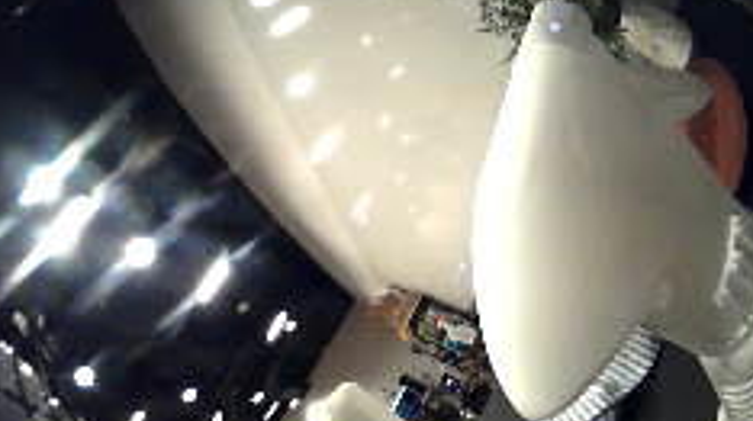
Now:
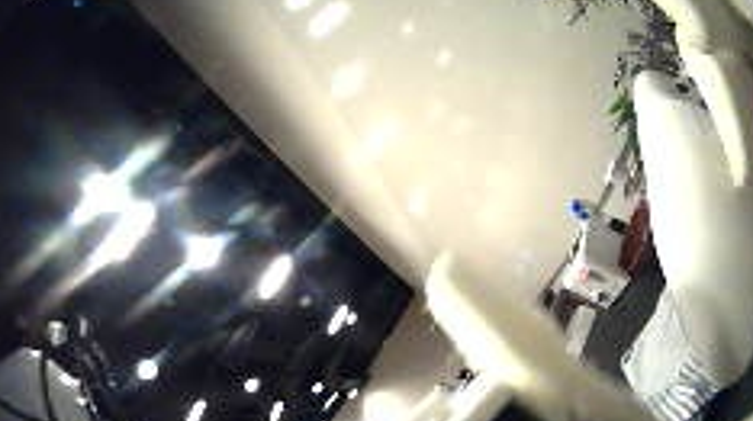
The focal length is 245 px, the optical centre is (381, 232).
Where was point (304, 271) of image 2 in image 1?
[243, 276]
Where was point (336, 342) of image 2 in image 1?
[275, 349]
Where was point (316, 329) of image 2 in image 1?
[256, 335]
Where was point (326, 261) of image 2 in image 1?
[267, 266]
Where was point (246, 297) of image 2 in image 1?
[187, 301]
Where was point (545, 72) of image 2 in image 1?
[488, 97]
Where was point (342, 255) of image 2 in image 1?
[283, 259]
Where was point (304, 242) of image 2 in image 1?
[245, 246]
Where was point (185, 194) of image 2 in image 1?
[127, 187]
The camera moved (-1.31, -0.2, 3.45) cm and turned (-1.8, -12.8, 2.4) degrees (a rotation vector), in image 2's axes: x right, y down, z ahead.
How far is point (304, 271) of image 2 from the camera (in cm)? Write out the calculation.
Same point in image 1: (243, 276)
Lens distortion: too large to triangulate
Estimated depth ≈ 380.0 cm
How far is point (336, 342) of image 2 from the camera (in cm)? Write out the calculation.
Same point in image 1: (275, 349)
Lens distortion: too large to triangulate
Estimated depth ≈ 450.8 cm
